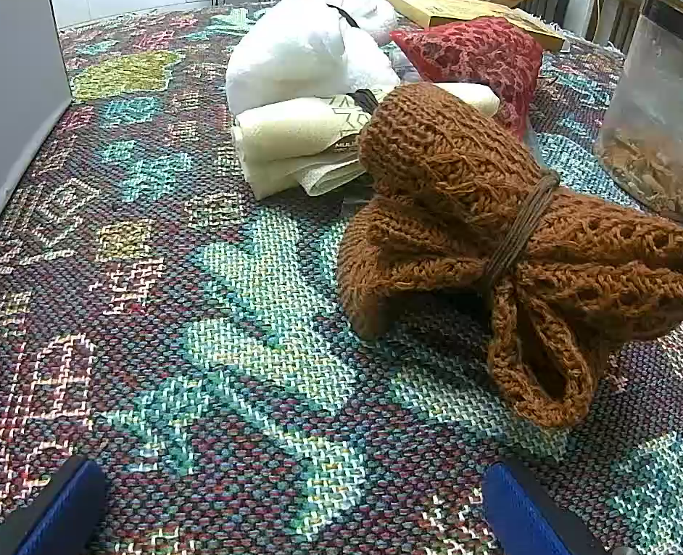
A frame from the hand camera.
i need the depth for the surface at (630, 553)
(in cm)
The camera is 6.2 cm from the surface at (630, 553).
i need the depth for the surface at (293, 112)
(in cm)
The camera is 17.2 cm from the surface at (293, 112).
i need the depth for the surface at (6, 493)
(in cm)
The camera is 9.4 cm from the surface at (6, 493).
i need the depth for the surface at (585, 128)
(in cm)
The camera is 29.4 cm from the surface at (585, 128).
i need the depth for the surface at (28, 405)
(in cm)
The camera is 11.5 cm from the surface at (28, 405).
